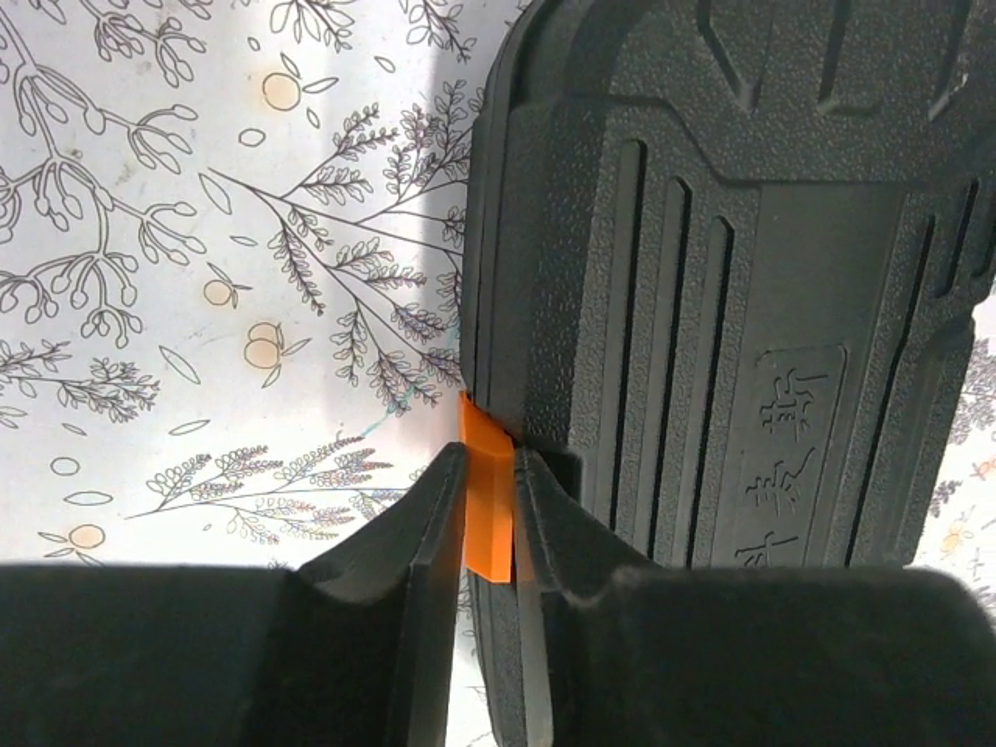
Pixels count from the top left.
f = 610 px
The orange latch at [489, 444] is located 0.8 centimetres from the end effector's fingertips.
